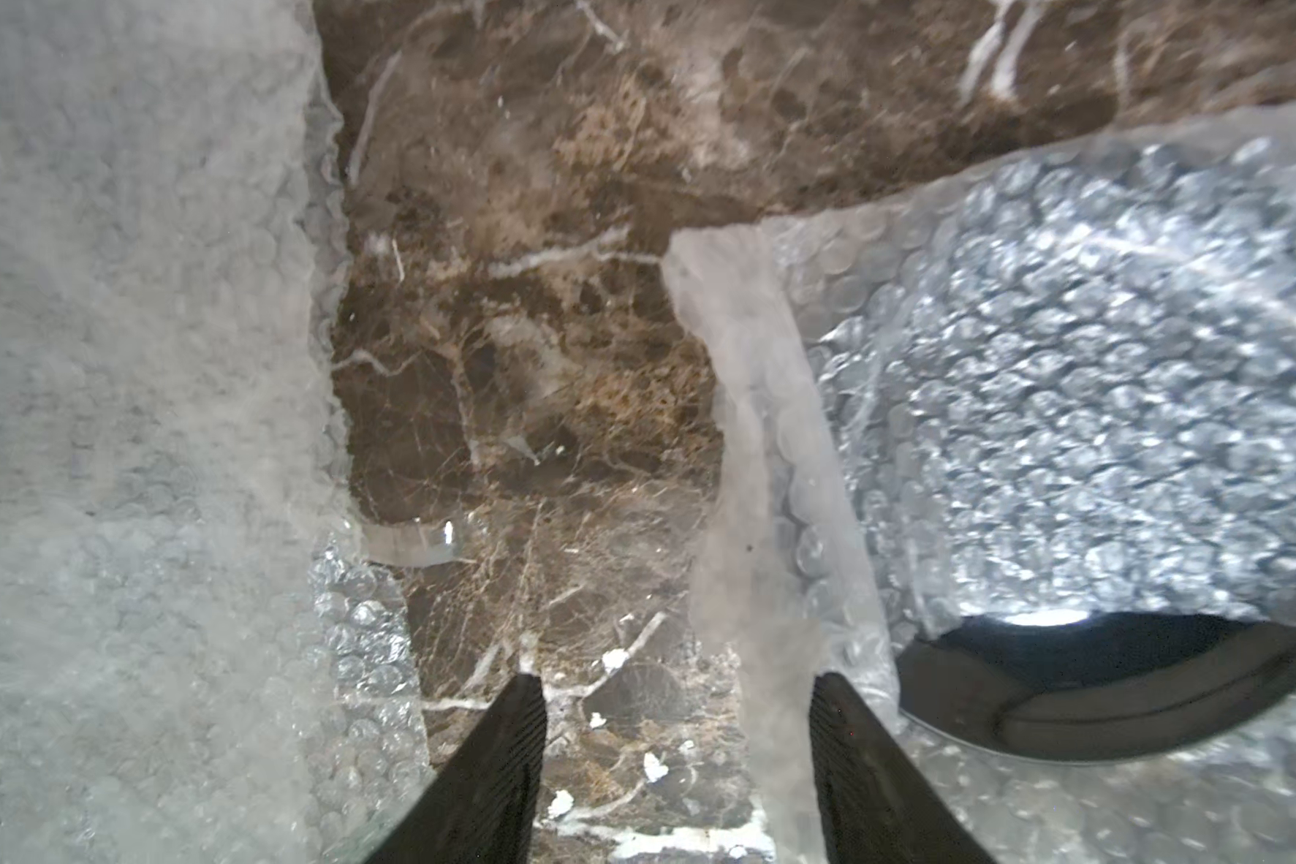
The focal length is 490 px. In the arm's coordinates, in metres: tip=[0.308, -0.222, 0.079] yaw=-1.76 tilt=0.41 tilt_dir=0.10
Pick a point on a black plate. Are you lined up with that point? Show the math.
Black plate: at (1116, 694)
Going straight down, the gripper lands at: (697, 573)
Gap right in the picture ≈ 0.114 m
Gap up in the picture ≈ -0.020 m
Picture right, in the arm's axes = (cos(yaw), sin(yaw)) = (cos(-1.76), sin(-1.76)) = (-0.188, -0.982)
Picture up, in the arm's axes = (-sin(yaw), cos(yaw)) = (0.982, -0.188)
Move = gap right · picture right + gap up · picture up = 0.114 · (-0.188, -0.982) + (-0.020) · (0.982, -0.188) = (-0.041, -0.108) m
Goal = tip + move = (0.308, -0.222) + (-0.041, -0.108) = (0.267, -0.330) m
Distance to move = √((-0.041)² + (-0.108)²) = 0.116 m
Lined up (within 0.02 m)? 0.116 ≥ 0.02, so no
